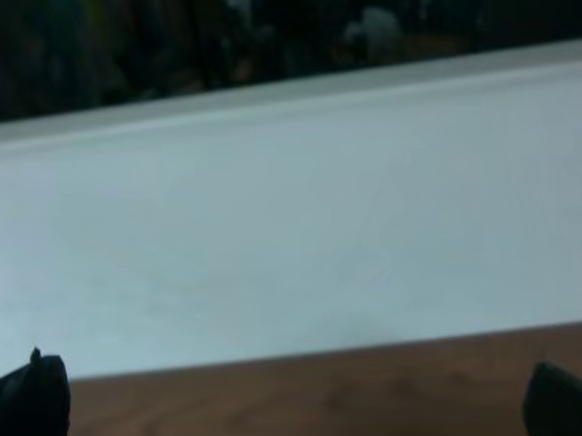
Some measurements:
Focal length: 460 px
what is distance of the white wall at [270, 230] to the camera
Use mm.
576

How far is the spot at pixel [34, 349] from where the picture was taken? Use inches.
25.7

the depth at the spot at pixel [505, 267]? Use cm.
61.0

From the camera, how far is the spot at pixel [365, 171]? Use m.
0.544

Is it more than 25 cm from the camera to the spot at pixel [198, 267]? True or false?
True.

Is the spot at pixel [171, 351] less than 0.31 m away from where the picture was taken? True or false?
False.

